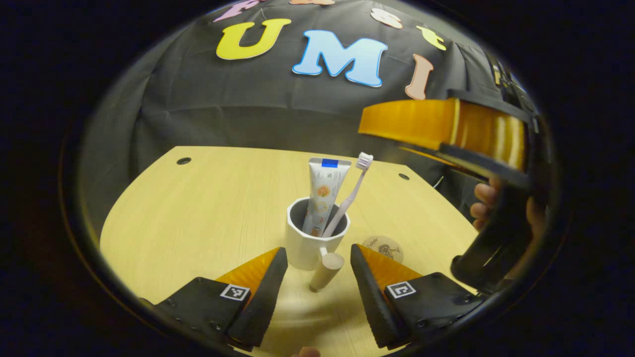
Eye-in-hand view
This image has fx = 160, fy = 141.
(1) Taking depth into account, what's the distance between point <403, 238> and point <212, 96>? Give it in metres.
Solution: 0.866
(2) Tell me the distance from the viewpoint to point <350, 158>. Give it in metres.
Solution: 0.677
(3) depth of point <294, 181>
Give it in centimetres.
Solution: 44.7
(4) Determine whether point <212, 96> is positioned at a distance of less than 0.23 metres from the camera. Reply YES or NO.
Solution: NO.
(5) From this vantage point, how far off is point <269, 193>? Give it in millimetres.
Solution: 375
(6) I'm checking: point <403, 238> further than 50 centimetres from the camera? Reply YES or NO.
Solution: NO.
